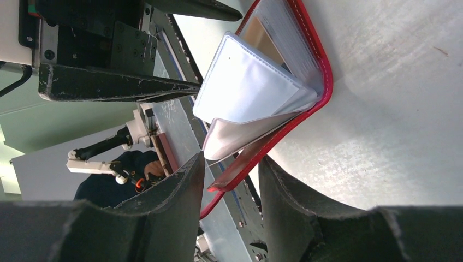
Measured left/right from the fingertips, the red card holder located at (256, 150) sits 1.6 centimeters right.
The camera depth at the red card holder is 15.1 centimeters.
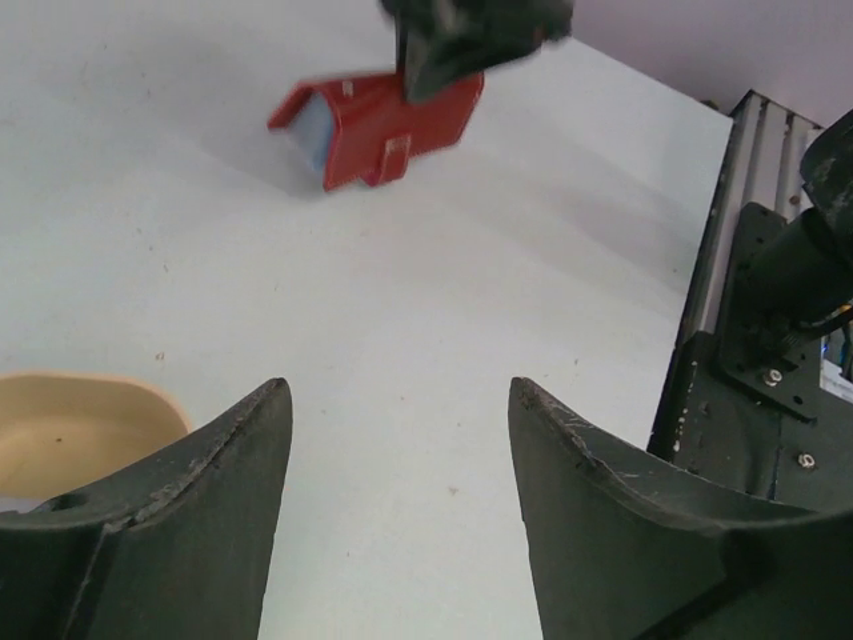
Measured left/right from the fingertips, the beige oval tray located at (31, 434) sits 15.9 centimeters left.
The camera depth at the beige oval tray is 24.4 centimeters.
